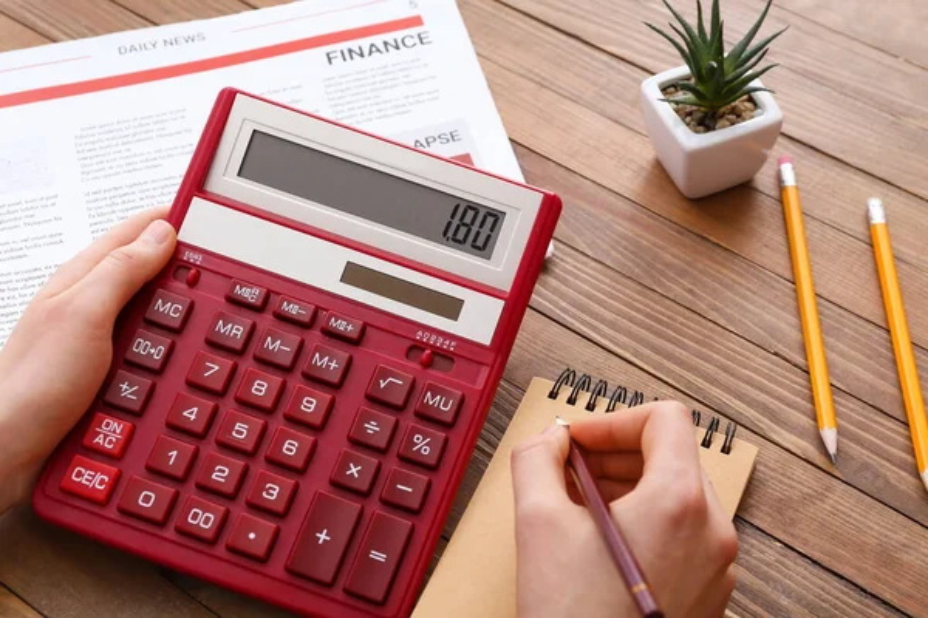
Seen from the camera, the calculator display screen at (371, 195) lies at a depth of 69 cm.
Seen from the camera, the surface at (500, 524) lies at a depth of 66 cm.
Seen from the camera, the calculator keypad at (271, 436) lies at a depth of 66 cm.
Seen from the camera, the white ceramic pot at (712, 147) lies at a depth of 72 cm.
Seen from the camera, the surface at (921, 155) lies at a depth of 77 cm.
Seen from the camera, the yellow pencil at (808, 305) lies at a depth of 72 cm.
